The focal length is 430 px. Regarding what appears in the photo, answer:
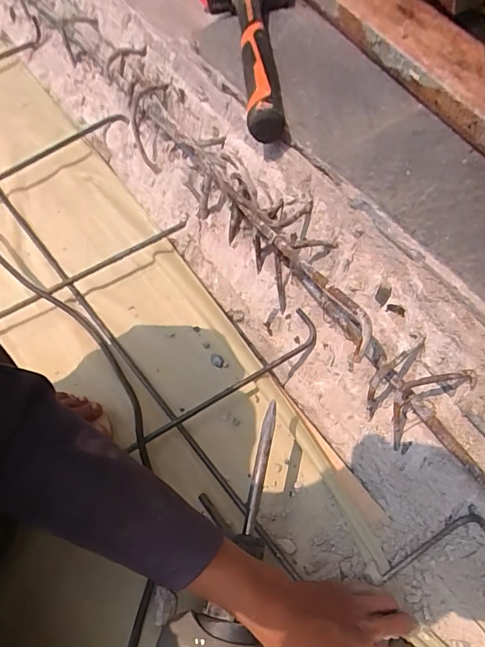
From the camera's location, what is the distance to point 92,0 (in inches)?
32.96

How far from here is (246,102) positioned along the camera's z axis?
579 millimetres

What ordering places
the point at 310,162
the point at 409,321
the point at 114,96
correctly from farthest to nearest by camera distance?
the point at 114,96
the point at 310,162
the point at 409,321

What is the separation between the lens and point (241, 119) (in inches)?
23.59

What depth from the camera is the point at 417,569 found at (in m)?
0.340

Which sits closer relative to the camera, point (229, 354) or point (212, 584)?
point (212, 584)

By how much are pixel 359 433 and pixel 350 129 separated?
12.73 inches

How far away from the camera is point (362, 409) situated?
1.453 ft

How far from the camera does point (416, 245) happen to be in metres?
0.413

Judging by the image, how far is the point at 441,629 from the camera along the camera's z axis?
30.6 cm

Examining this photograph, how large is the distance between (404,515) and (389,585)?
7.4 cm

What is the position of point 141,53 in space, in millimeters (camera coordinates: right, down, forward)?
(-123, -338, 757)

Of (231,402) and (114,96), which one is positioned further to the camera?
(114,96)

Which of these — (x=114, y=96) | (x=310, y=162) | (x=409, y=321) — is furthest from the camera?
(x=114, y=96)

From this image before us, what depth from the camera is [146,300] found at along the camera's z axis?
61.8 centimetres

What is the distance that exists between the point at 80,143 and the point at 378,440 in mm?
671

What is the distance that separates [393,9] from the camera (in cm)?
55.5

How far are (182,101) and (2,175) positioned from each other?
0.973 feet

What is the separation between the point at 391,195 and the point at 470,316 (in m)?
0.154

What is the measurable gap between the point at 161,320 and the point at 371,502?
1.152 feet

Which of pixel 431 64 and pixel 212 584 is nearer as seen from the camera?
pixel 212 584

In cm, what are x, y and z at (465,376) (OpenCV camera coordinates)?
(20.1, 5.0, 35.9)

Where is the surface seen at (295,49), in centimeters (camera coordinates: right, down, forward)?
(7.8, -30.9, 64.3)
